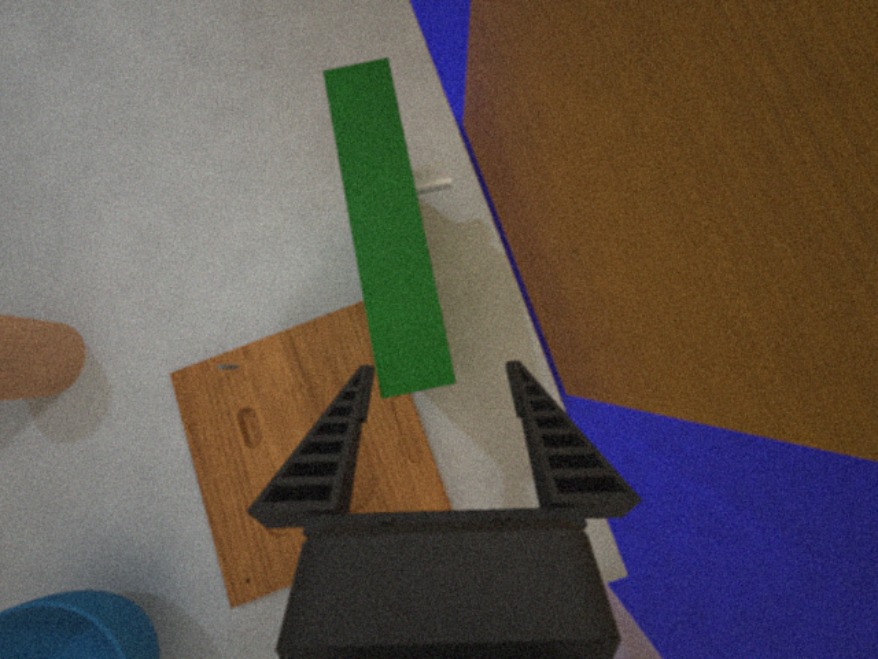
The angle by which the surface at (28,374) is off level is 88 degrees.
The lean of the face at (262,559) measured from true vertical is 90 degrees.
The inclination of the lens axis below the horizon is 83 degrees.
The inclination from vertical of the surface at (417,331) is 90 degrees.
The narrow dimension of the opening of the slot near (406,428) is 0.5 inches.
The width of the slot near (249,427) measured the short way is 0.7 inches.
